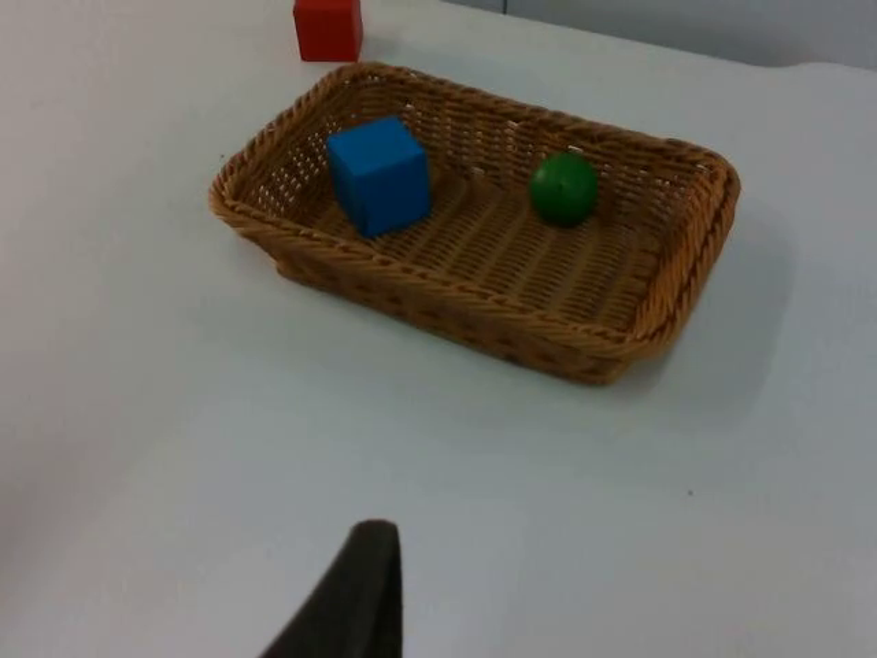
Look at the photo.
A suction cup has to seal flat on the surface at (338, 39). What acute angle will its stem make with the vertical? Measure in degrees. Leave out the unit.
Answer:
89
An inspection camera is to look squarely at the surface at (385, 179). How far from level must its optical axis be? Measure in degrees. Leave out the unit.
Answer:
2
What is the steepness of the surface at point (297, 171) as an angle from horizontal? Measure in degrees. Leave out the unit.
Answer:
72
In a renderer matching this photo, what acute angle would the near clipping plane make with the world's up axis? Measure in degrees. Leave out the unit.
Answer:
48
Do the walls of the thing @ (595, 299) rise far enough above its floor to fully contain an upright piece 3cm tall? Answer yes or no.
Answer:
Yes.
